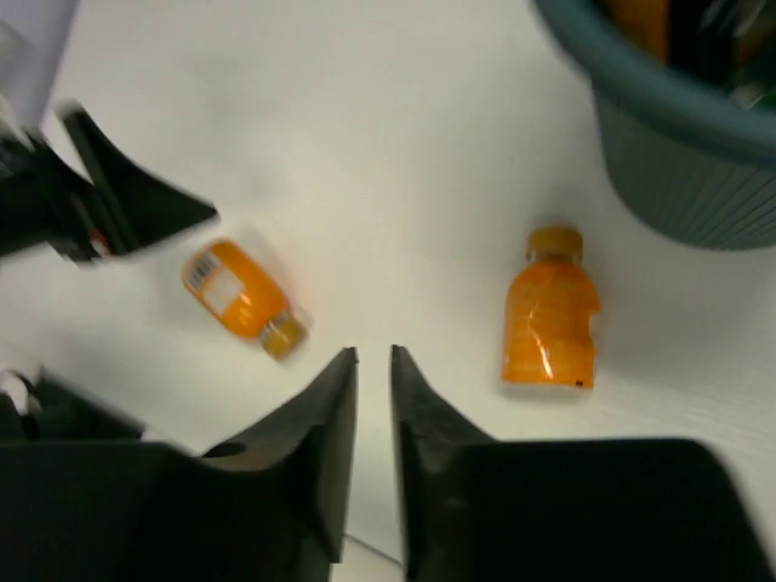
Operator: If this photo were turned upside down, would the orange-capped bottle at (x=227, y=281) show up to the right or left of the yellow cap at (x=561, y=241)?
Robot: right
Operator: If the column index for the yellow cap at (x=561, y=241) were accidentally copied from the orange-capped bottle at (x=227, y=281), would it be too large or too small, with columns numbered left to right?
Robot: too small
